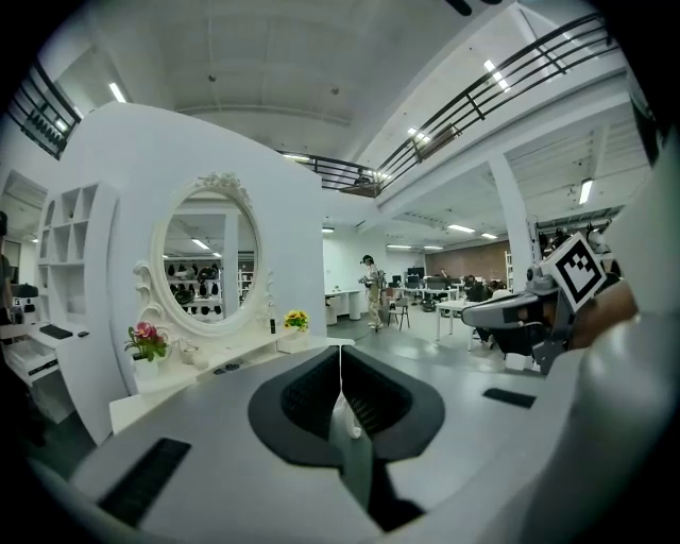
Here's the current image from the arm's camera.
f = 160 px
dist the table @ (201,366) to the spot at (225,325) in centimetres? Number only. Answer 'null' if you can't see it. 21.7
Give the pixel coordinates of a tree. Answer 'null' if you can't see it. null
